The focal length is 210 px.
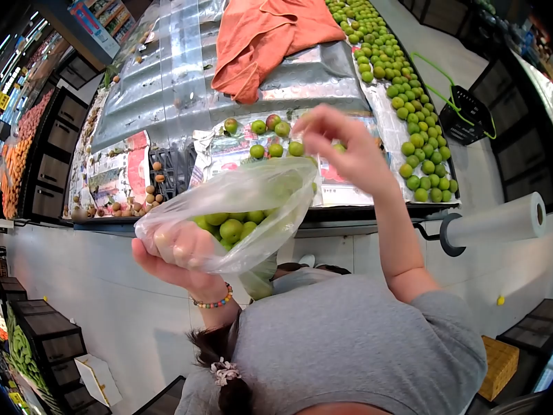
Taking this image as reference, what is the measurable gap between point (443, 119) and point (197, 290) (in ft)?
6.80

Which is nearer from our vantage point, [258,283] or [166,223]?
[166,223]

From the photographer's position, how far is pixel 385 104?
514mm

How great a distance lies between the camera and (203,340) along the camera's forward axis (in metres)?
0.19

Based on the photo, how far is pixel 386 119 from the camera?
19.87 inches

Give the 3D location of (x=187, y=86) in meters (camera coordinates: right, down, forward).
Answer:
(-0.255, -0.346, 0.501)

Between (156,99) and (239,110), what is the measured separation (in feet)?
0.95

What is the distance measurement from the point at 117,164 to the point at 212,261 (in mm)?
659

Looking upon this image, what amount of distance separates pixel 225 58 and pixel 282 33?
17.1 cm

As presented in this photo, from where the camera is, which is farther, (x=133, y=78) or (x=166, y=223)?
(x=133, y=78)

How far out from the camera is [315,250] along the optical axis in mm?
1451

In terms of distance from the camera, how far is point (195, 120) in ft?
1.75

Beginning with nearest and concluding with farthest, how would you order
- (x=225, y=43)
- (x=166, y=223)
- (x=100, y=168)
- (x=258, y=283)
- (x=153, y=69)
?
(x=166, y=223)
(x=258, y=283)
(x=225, y=43)
(x=153, y=69)
(x=100, y=168)

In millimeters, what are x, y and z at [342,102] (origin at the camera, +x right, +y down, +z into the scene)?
(174, -274, 492)

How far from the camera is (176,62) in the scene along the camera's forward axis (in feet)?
1.55

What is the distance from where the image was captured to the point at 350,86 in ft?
1.60

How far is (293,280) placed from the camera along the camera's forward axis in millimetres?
447

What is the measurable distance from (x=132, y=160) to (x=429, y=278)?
825 millimetres

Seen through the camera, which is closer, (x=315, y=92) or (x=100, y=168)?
(x=315, y=92)

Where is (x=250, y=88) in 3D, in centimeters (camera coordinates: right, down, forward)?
(-6.4, -29.0, 46.0)

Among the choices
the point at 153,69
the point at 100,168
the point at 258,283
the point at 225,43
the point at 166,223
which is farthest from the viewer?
the point at 100,168

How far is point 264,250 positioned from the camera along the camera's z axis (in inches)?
9.31

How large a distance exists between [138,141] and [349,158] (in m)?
0.67
